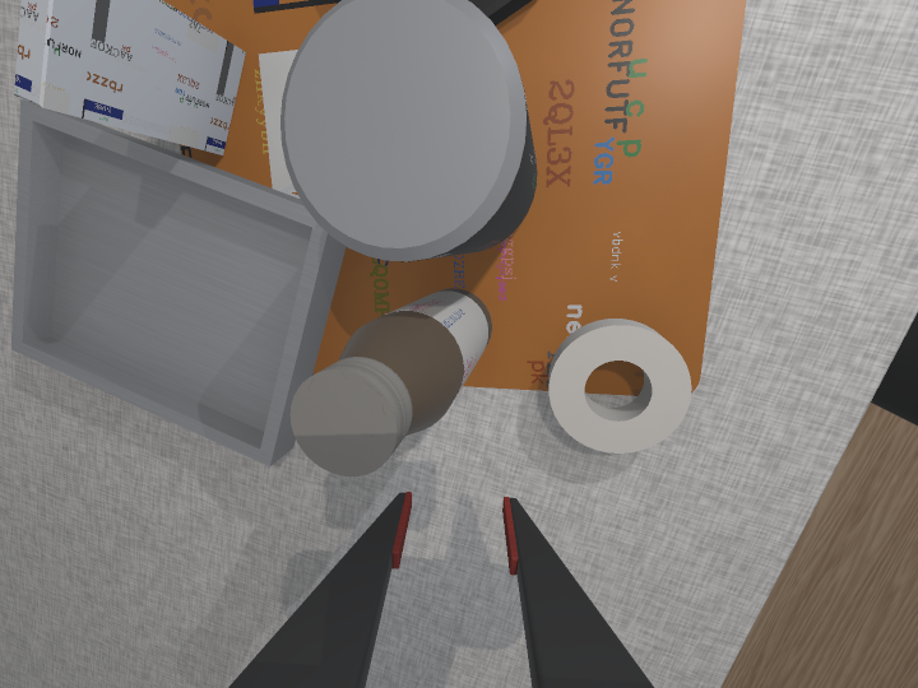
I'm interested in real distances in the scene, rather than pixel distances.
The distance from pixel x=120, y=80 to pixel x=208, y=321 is 130 mm.
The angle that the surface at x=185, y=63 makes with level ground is 90°.
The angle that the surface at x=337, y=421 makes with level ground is 0°.
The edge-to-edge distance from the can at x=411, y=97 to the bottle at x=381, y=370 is 19 mm.
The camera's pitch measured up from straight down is 18°.
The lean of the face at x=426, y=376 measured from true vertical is 17°.
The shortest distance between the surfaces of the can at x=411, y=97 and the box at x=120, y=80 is 100 mm.
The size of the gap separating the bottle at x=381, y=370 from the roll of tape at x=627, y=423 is 36 mm.
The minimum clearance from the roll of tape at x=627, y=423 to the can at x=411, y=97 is 61 mm.
